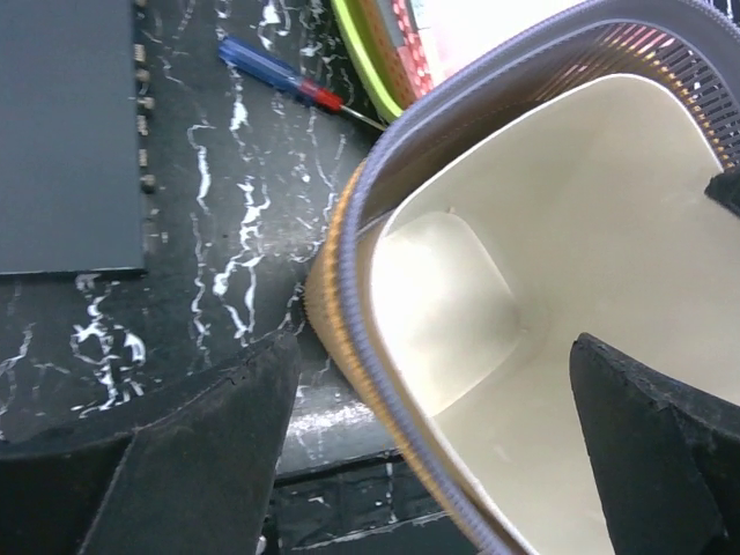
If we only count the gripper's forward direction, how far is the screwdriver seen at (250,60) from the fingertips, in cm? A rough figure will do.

38

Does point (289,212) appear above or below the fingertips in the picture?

above

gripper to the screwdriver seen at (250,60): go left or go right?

left

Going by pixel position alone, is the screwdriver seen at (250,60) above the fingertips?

yes

